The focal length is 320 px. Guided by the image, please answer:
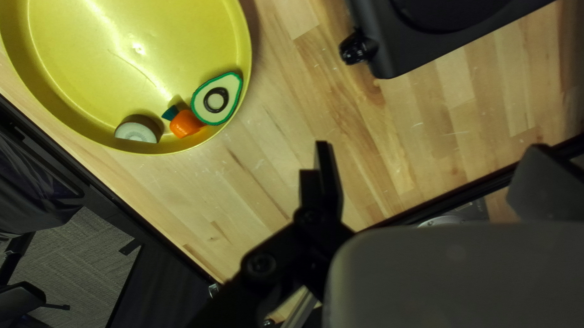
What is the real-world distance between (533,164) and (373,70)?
0.775 ft

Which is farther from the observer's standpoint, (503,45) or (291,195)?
(291,195)

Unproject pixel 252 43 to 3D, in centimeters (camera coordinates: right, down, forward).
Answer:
(-4.3, -13.7, 36.9)

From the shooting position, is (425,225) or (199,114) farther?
(425,225)

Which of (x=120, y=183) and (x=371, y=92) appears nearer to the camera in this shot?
(x=371, y=92)

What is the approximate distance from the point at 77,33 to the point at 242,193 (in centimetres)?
28.2

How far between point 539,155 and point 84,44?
0.414 metres

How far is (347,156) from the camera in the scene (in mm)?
468

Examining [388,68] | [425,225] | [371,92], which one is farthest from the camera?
[425,225]

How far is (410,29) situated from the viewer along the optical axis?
313 millimetres

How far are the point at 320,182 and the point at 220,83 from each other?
0.941 feet

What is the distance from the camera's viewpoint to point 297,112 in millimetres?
422

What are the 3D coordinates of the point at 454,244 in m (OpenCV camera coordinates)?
(0.037, 0.018, 0.073)

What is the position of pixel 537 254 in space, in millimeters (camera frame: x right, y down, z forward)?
(54, 20, 70)

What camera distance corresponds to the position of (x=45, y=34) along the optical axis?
34.4 cm

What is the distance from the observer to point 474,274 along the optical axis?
6.6cm

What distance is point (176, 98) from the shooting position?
1.297 ft

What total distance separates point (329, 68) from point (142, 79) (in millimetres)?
222

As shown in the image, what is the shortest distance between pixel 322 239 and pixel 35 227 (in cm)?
94.1

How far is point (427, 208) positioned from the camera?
535mm

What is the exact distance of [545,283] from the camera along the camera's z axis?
6.4cm

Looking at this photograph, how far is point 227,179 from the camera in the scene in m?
0.474

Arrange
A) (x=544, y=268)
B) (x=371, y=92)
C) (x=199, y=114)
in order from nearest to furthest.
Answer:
(x=544, y=268) < (x=199, y=114) < (x=371, y=92)
